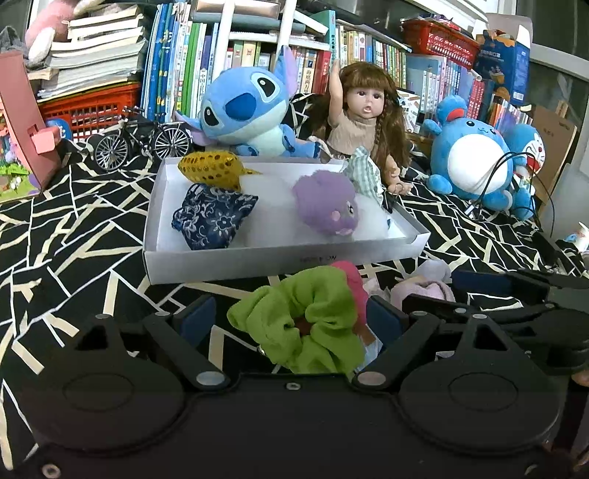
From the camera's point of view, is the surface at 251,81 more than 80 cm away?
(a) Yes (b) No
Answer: b
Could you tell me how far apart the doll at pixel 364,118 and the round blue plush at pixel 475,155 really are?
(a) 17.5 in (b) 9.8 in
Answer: b
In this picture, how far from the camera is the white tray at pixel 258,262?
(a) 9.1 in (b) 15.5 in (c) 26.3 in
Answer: a
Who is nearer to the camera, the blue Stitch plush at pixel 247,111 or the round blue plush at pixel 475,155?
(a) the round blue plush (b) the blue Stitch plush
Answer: b
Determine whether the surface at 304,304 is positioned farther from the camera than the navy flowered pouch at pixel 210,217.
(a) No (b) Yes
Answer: a
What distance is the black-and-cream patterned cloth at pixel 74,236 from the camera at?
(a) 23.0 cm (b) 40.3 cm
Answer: a
